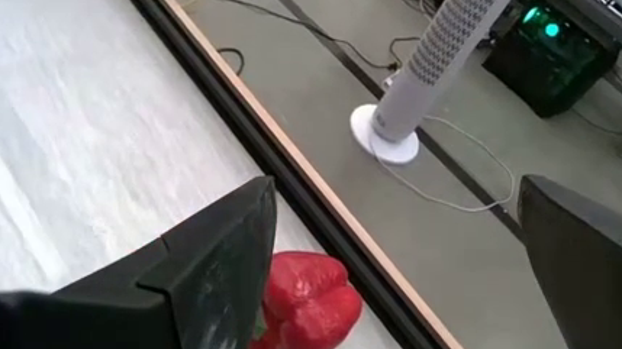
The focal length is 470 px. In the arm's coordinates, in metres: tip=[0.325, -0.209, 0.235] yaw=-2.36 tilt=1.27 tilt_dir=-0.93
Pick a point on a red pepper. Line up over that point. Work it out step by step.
Red pepper: at (311, 309)
Going straight down, the gripper lands: below the image
Error right in the image ≈ 0.040 m
Error up in the image ≈ 0.072 m
Image right, in the arm's axes = (cos(yaw), sin(yaw)) = (cos(-2.36), sin(-2.36)) = (-0.710, -0.704)
Image up, in the arm's axes = (-sin(yaw), cos(yaw)) = (0.704, -0.710)
Move = error right * image right + error up * image up = 0.040 * (-0.710, -0.704) + 0.072 * (0.704, -0.710) = (0.022, -0.079) m
Goal = tip + move = (0.325, -0.209) + (0.022, -0.079) = (0.347, -0.288) m
Length of the move = sqrt(0.022^2 + (-0.079)^2) = 0.082 m
Lined up before moving (within 0.02 m)? 0.082 >= 0.02, so no
